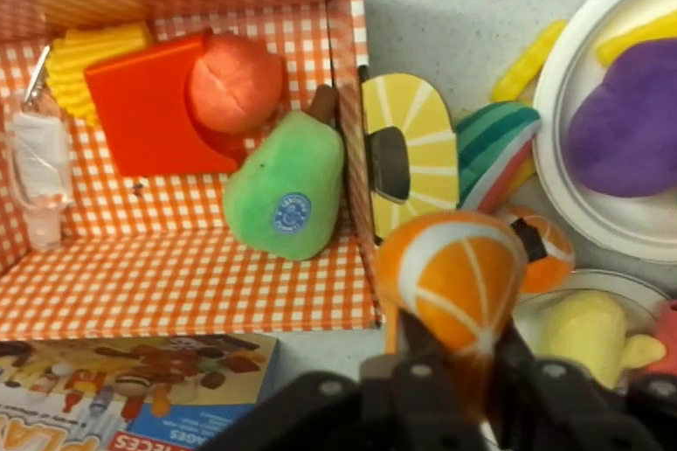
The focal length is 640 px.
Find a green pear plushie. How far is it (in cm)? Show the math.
Location: (290, 190)
Endpoints: (246, 244), (342, 142)
Apparent size = √((342 − 246)² + (244 − 142)²) = 140 px
Real size ≈ 7.6 cm
Depth = focal length × real size ÷ apparent size = 640 × 7.6 ÷ 140 = 34.7 cm
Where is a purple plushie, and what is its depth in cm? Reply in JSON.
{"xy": [660, 115], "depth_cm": 30.1}
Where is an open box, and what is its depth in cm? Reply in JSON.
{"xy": [157, 286], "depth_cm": 37.6}
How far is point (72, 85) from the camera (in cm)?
35.9
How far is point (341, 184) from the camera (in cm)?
35.9
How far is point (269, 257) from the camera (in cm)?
38.2
